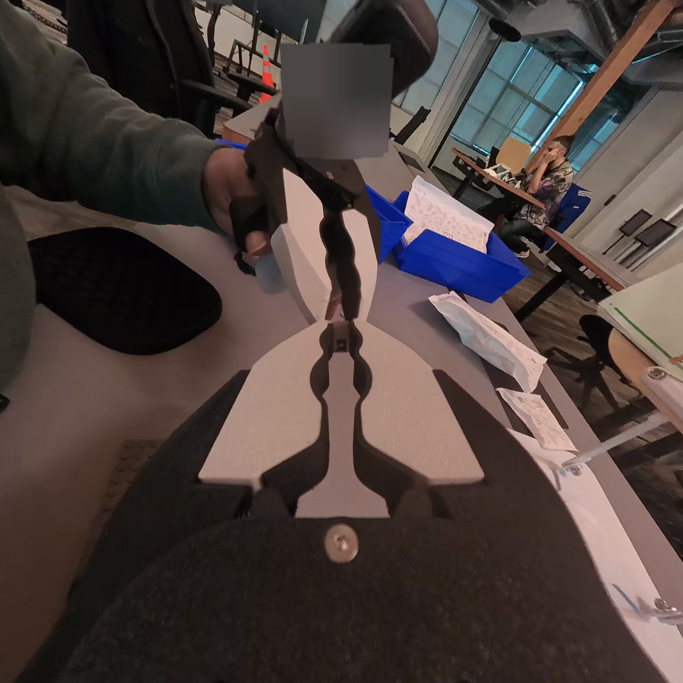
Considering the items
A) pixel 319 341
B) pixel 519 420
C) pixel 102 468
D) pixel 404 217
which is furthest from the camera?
pixel 404 217

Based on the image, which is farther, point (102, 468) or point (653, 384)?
point (653, 384)

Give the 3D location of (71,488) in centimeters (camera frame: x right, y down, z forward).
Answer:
(-17.4, 9.5, 18.5)

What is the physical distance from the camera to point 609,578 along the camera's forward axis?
289mm

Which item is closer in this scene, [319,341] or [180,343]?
[319,341]

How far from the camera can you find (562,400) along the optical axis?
1.694 ft

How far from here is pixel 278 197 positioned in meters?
0.15

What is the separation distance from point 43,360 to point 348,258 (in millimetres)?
256

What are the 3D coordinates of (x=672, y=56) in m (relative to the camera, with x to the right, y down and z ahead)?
(4.304, -3.706, 3.730)

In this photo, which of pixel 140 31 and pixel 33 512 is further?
pixel 140 31

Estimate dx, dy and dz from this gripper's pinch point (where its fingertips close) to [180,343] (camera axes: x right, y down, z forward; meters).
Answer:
(-0.159, 0.011, 0.140)

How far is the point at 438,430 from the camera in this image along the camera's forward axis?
0.07 m

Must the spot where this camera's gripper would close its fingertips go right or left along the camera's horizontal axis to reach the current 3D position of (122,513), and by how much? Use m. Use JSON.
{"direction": "left", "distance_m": 0.044}

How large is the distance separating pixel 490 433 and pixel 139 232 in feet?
1.48

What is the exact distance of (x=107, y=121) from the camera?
0.25 meters

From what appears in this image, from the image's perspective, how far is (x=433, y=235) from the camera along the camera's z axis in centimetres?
55.0

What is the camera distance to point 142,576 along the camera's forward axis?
0.150 feet

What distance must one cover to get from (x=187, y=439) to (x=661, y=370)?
1.246 ft

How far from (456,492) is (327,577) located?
0.03 m

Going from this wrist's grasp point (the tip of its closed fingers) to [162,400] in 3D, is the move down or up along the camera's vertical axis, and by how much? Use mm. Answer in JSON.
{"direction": "down", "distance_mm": 58}

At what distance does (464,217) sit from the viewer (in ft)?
2.41

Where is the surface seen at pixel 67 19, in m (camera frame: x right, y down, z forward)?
(-0.743, -0.874, 0.778)

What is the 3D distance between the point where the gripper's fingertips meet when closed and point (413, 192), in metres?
0.66

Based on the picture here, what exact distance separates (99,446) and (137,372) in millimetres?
67

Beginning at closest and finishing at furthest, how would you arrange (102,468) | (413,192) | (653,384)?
(102,468) → (653,384) → (413,192)

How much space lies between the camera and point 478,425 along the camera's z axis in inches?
2.98

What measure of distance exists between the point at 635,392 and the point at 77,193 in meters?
3.58
